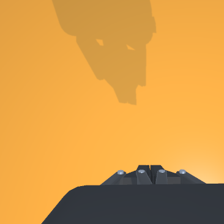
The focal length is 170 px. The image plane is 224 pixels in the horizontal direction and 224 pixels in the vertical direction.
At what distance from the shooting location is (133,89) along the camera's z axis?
0.701 feet

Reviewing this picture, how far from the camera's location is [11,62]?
26.3 centimetres

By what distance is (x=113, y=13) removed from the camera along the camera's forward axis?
235 mm

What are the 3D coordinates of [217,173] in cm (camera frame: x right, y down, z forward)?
(12.1, 7.0, 17.3)

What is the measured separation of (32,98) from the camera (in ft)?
0.812

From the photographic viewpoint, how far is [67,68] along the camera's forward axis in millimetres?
241

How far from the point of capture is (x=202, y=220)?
0.051m

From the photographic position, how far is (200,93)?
0.626 feet

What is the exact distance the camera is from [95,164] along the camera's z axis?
8.39 inches

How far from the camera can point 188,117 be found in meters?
0.191

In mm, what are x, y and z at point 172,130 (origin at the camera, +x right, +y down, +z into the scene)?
(73, 22, 194)
